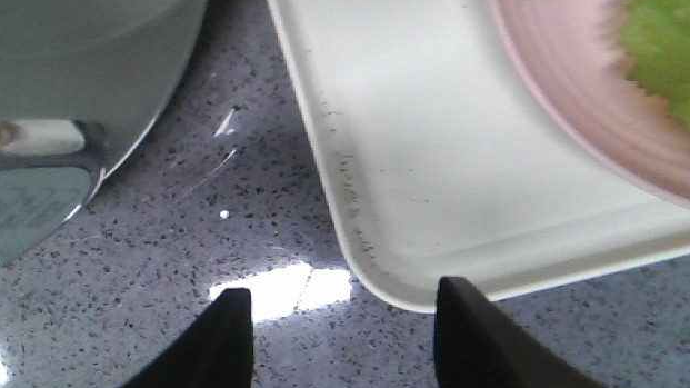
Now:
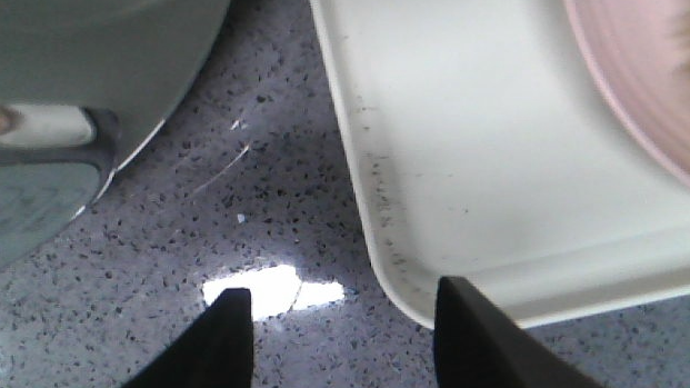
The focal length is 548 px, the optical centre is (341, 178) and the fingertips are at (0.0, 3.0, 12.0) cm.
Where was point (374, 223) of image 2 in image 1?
[343, 215]
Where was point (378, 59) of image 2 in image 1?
[339, 68]
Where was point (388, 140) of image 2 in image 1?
[353, 140]
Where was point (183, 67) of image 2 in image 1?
[163, 81]
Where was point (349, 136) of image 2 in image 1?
[315, 137]
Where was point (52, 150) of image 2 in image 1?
[48, 157]
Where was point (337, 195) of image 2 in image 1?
[310, 191]
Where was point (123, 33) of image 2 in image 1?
[108, 55]
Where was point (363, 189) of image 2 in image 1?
[331, 184]
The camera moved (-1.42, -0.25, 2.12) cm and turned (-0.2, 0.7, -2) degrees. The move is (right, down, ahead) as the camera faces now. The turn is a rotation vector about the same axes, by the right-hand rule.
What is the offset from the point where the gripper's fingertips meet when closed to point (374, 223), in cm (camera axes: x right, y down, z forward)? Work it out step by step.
In image 1: (343, 215)
Lens distortion: small
With the camera's turn undone = (343, 215) rotated by (0.2, -0.7, 2) degrees = (335, 213)
Disparity in x = 335 − 374 = -39 px
Pixels from centre = 335 − 341 = -6 px
Depth = (focal length × move right − pixels from centre × move ahead) / disparity = (548 × (-1.42) − (-6) × 2.12) / (-39) = (-778.16 − (-12.72)) / (-39) = -765.44 / (-39) = 19.6 cm
Right of the camera = (x − centre x) × depth / focal length = (374 − 341) × 19.6 / 548 = 1.2 cm
Down from the camera = (y − centre y) × depth / focal length = (223 − 178) × 19.6 / 548 = 1.6 cm
From the fingertips = (right, down, depth) − fingertips = (1.2, 1.6, 19.6) − (0.0, 3.0, 12.0) = (1.2, -1.4, 7.6) cm
If I closed now, would that point be between the fingertips? no
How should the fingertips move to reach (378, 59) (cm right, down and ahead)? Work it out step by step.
In image 1: (339, 68)
Lens distortion: small
With the camera's turn undone = (339, 68) rotated by (0.2, -0.7, 2) degrees = (336, 66)
Disparity in x = 336 − 378 = -42 px
Pixels from centre = 336 − 341 = -5 px
Depth = (focal length × move right − pixels from centre × move ahead) / disparity = (548 × (-1.42) − (-5) × 2.12) / (-42) = (-778.16 − (-10.6)) / (-42) = -767.56 / (-42) = 18.3 cm
Right of the camera = (x − centre x) × depth / focal length = (378 − 341) × 18.3 / 548 = 1.2 cm
Down from the camera = (y − centre y) × depth / focal length = (59 − 178) × 18.3 / 548 = -4.0 cm
From the fingertips = (right, down, depth) − fingertips = (1.2, -4.0, 18.3) − (0.0, 3.0, 12.0) = (1.2, -7.0, 6.3) cm
If I closed now, would that point be between the fingertips? no
